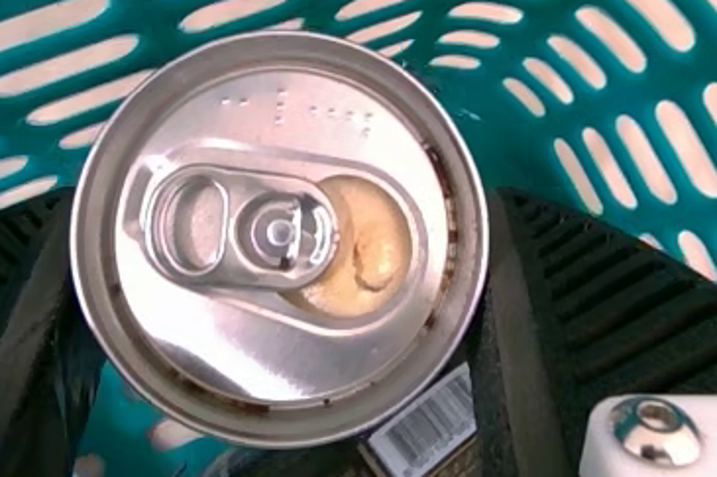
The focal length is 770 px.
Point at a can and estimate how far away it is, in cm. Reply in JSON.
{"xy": [281, 232], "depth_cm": 10.6}
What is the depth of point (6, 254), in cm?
10.5
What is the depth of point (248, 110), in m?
0.111
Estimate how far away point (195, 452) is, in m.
0.242
